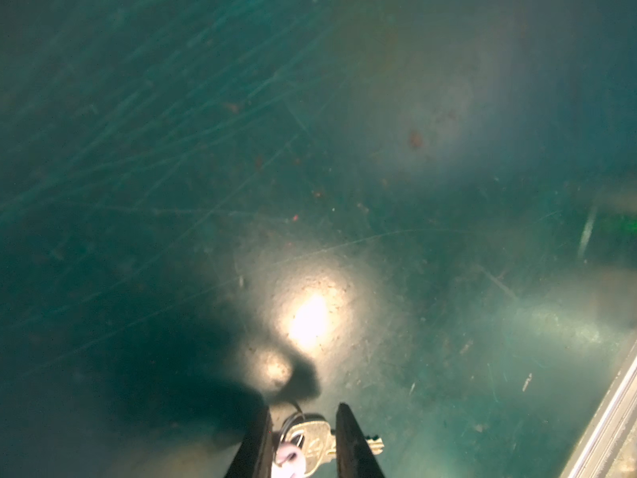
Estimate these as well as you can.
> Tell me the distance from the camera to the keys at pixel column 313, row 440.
~9.9cm
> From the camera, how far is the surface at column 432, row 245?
~11.5cm
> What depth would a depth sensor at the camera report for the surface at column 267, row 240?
~8.3cm
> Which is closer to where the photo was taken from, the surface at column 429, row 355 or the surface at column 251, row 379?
the surface at column 251, row 379
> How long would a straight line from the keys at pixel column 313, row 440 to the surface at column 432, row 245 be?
~8.7cm
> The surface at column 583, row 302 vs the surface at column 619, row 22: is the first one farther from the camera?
yes
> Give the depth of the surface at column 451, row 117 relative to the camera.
~11.0cm
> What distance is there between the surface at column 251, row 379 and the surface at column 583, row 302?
~21.7cm
